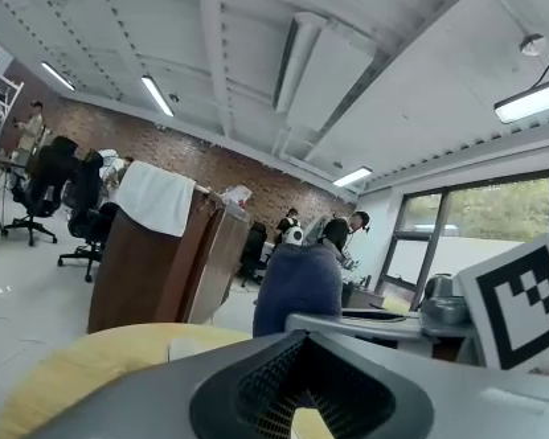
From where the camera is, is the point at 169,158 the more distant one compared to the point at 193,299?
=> Yes
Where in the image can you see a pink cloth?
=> I can't see the pink cloth here.
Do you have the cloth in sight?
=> Yes
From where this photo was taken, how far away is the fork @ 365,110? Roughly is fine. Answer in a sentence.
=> I can't find the fork in this picture.
